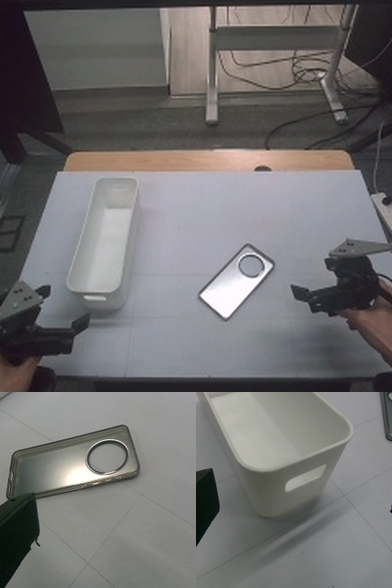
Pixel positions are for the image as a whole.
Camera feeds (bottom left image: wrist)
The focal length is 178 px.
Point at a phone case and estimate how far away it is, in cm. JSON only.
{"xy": [72, 460], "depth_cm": 23.9}
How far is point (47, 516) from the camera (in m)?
0.205
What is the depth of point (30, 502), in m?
0.081
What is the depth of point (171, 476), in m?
0.208
